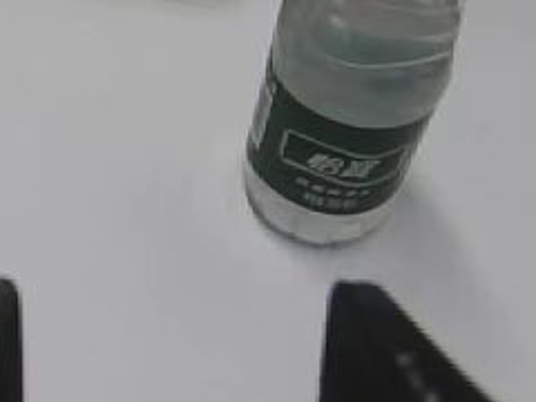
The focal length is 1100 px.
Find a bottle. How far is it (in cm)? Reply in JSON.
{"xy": [358, 41], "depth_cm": 32.9}
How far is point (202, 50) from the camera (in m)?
0.47
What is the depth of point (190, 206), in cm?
41.8
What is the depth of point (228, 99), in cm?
45.4
